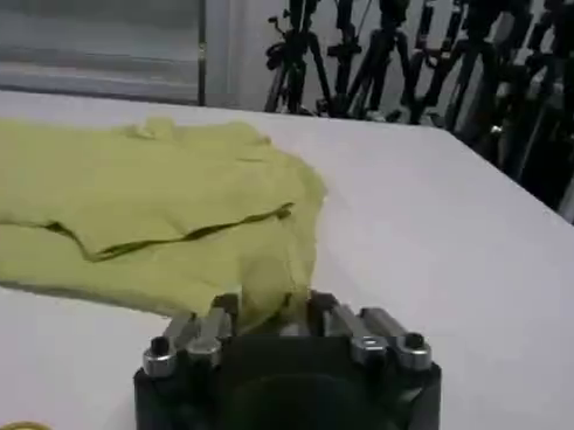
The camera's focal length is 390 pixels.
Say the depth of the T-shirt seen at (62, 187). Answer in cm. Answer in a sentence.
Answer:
The distance between the lens and the T-shirt seen at (62, 187) is 33.1 centimeters.
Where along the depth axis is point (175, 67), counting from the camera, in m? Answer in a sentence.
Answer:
Point (175, 67) has a depth from the camera of 1.257 meters.
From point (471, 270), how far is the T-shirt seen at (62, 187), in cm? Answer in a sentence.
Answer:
Taking depth into account, point (471, 270) and the T-shirt seen at (62, 187) are 34.4 centimeters apart.
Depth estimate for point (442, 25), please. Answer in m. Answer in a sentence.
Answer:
The distance between the lens and point (442, 25) is 1.347 meters.
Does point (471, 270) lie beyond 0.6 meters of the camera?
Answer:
no
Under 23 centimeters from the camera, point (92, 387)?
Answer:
yes
